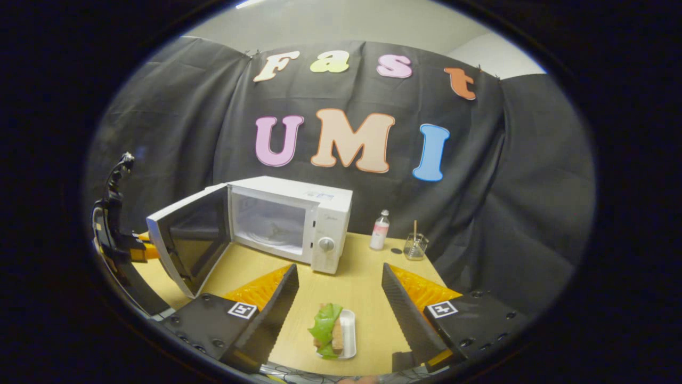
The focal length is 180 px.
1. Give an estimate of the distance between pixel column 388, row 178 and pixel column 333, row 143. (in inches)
It comes to 12.1 in.
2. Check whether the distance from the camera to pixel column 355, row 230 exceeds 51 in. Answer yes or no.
No
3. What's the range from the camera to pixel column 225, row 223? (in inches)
Around 18.6 in.
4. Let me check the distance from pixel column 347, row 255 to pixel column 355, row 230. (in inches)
About 8.9 in.
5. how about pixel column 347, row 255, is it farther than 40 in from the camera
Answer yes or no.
No
